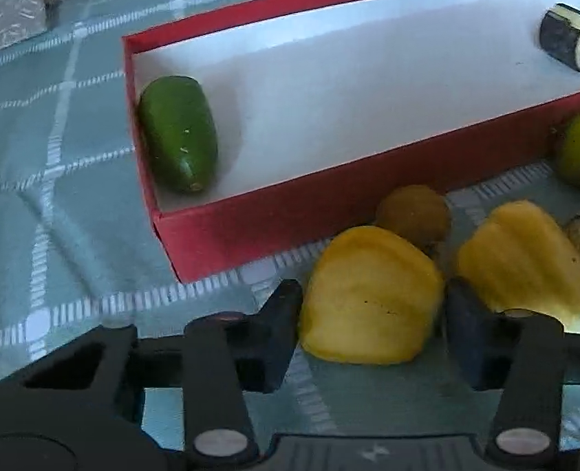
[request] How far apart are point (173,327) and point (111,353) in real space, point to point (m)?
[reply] Around 0.090 m, point to point.
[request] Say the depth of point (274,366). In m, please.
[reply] It's about 0.112 m away.
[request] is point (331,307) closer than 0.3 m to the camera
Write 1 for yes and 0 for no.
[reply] 1
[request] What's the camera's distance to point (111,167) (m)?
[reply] The depth is 0.253 m.
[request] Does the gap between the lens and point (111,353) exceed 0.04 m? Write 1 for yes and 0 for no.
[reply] 1
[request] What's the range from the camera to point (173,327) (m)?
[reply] Looks like 0.178 m.
